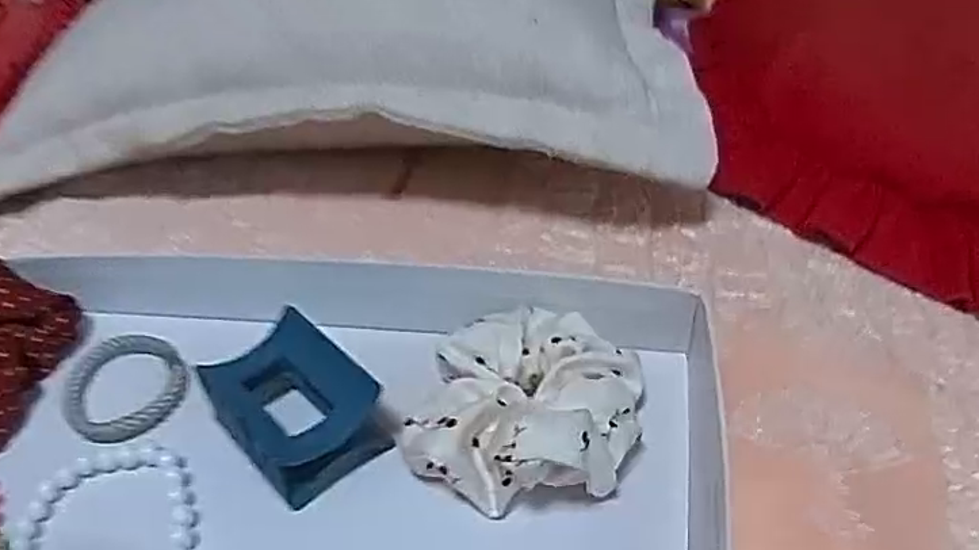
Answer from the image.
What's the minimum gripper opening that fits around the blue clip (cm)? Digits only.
5.2

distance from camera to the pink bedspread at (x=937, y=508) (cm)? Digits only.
25.6

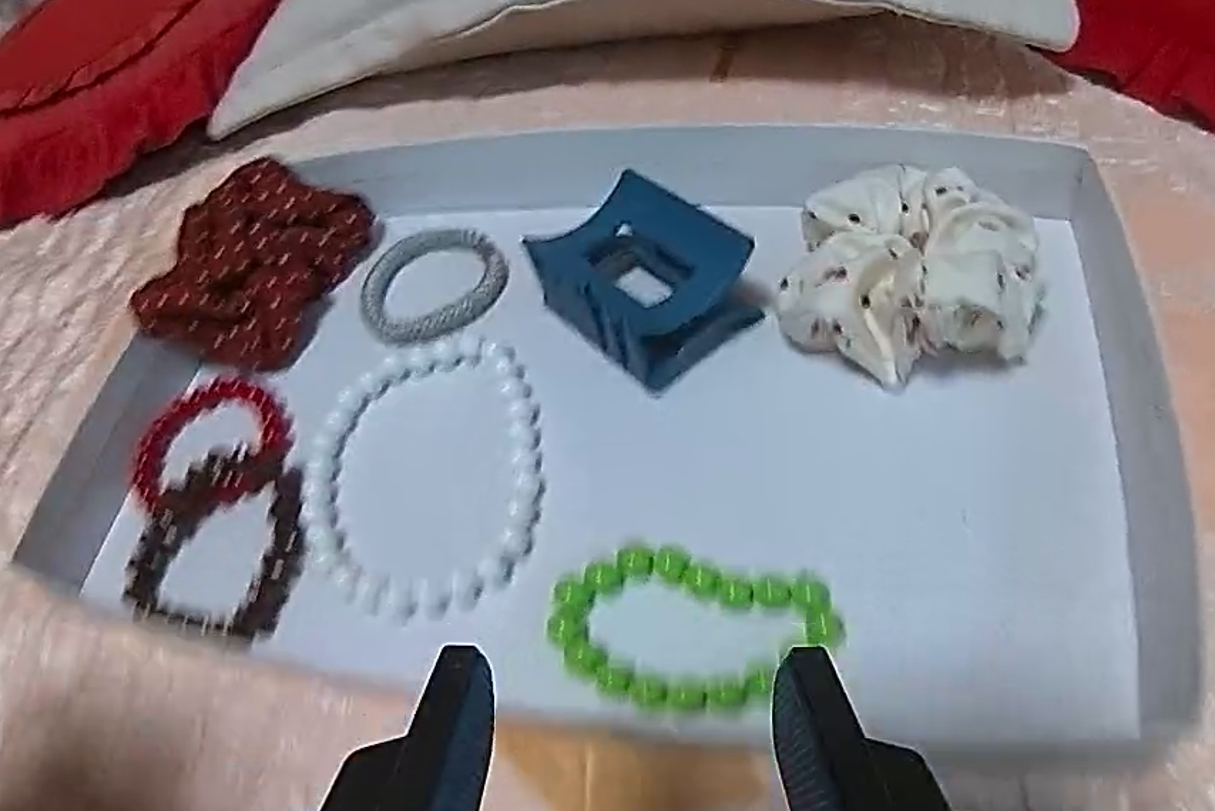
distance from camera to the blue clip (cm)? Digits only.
27.2

